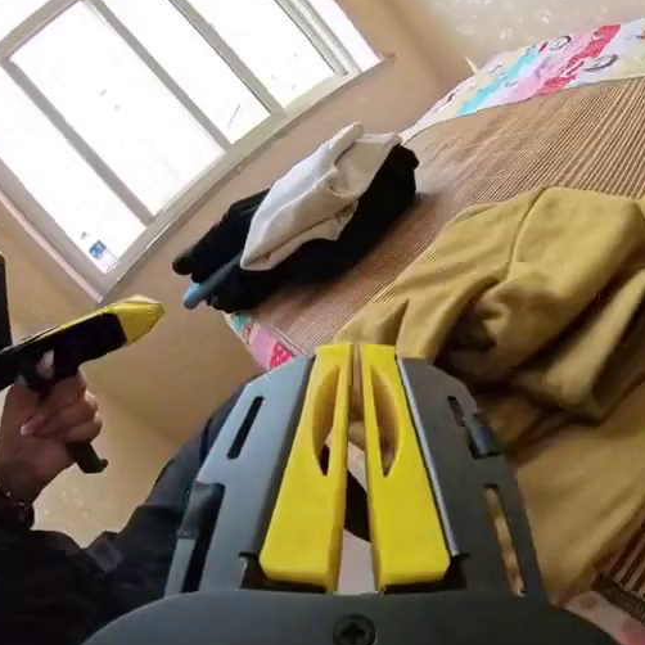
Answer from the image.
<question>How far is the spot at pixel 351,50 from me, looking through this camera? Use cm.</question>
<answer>178.7 centimeters</answer>
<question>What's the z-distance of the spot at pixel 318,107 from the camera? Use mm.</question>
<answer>1746 millimeters</answer>
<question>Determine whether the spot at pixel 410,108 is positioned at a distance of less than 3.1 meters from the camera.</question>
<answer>yes</answer>
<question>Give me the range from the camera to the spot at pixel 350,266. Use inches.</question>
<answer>28.0 inches</answer>
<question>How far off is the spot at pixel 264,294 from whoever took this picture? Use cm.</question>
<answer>89.3 centimeters</answer>
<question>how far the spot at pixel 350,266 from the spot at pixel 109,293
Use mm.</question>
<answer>1448 millimeters</answer>
